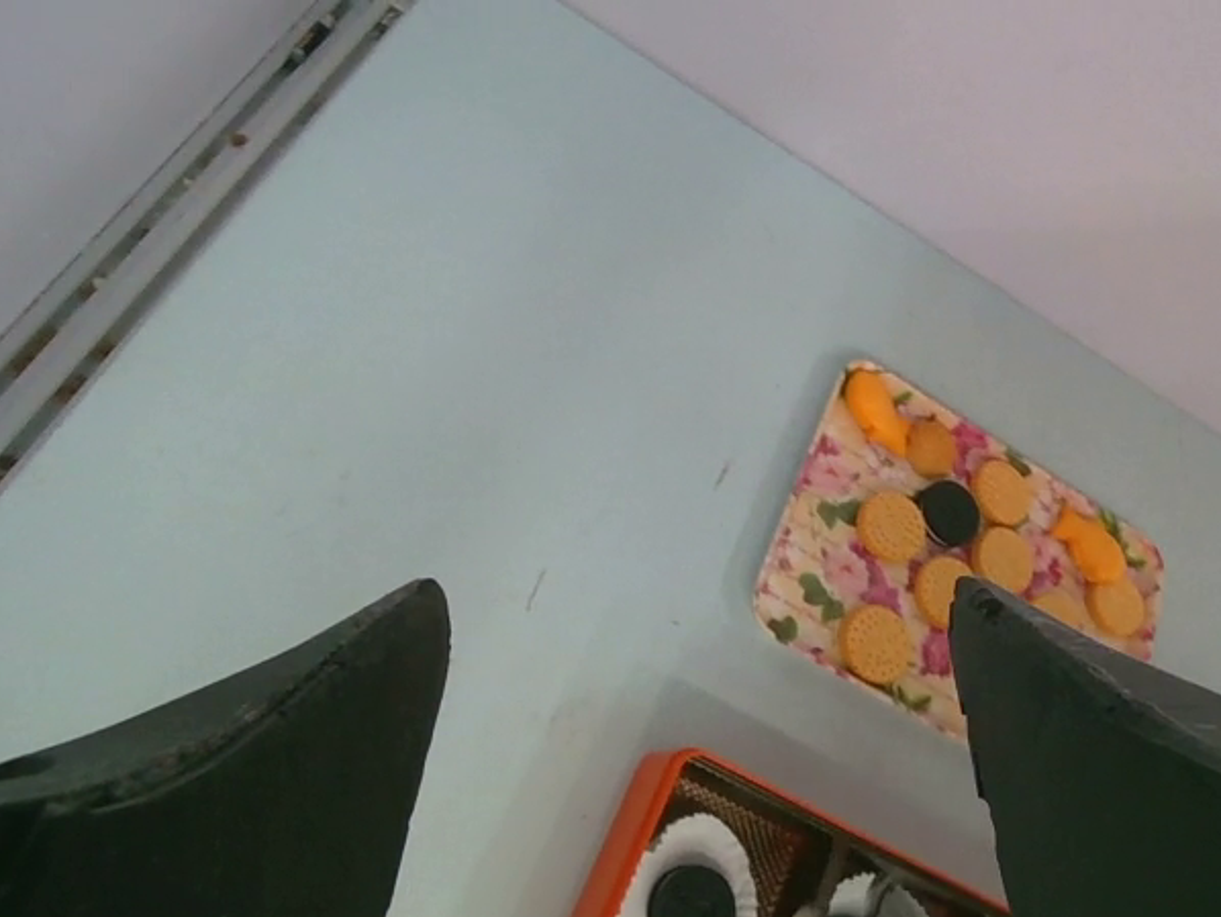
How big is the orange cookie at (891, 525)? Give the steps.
Real size ≈ 4.6 cm
Opposite edges: (891, 493), (891, 562)
Size in the image = 562 - 493 = 69 px
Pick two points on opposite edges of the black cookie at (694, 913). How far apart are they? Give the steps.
Real size ≈ 4.7 cm
Opposite edges: (648, 913), (736, 913)
Size in the image = 736 - 648 = 88 px
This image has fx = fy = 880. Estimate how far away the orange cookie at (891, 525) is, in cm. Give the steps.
Distance = focal length · real size / size in the image = 880 · 4.6 / 69 = 58.7 cm
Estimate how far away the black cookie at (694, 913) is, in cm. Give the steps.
Distance = focal length · real size / size in the image = 880 · 4.7 / 88 = 47.0 cm
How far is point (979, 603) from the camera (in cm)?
13.3
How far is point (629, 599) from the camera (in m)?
0.51
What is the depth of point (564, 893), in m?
0.45
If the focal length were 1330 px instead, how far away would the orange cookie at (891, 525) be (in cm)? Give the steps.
Distance = focal length · real size / size in the image = 1330 · 4.6 / 69 = 88.7 cm
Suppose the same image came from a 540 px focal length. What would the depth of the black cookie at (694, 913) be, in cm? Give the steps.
Distance = focal length · real size / size in the image = 540 · 4.7 / 88 = 28.8 cm
